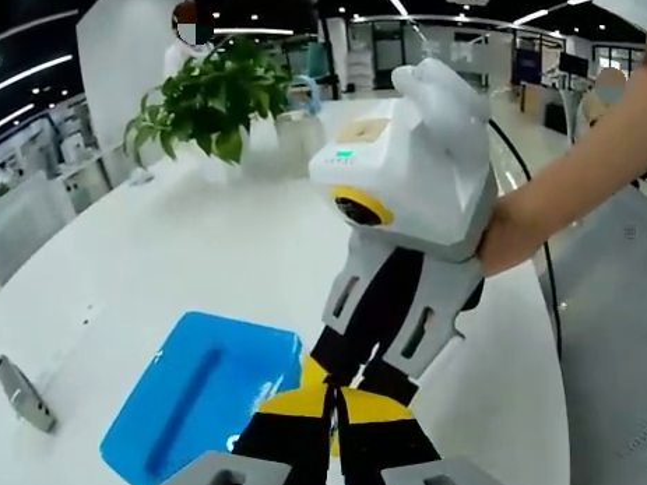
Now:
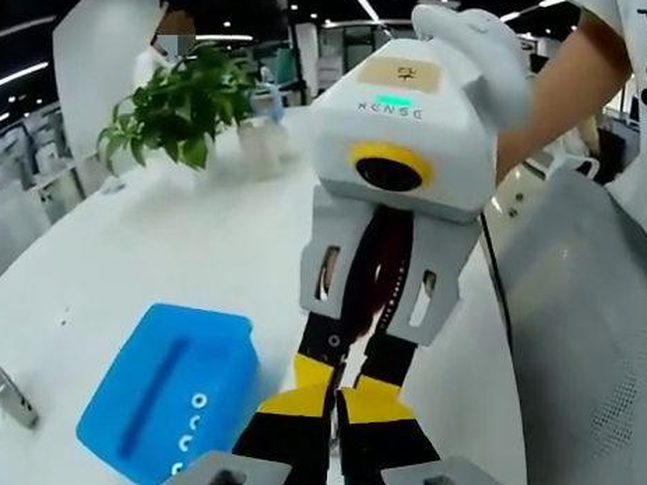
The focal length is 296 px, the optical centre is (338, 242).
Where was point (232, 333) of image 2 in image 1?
[275, 348]
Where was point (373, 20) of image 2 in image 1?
[402, 15]
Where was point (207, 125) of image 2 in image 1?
[242, 117]
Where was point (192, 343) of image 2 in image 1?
[229, 355]
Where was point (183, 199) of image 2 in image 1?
[216, 193]
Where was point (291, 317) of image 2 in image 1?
hidden
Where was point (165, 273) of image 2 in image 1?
[198, 273]
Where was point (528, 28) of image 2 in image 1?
[557, 26]
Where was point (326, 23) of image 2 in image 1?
[354, 17]
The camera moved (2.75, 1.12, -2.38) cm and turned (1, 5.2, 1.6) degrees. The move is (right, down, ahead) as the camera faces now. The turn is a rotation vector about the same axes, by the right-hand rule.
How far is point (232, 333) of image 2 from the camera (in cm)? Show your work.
In image 1: (275, 348)
Lens distortion: too large to triangulate
Depth ≈ 24.8 cm
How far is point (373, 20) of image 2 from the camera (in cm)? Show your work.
In image 1: (402, 15)
Lens distortion: too large to triangulate
Depth ≈ 447.4 cm
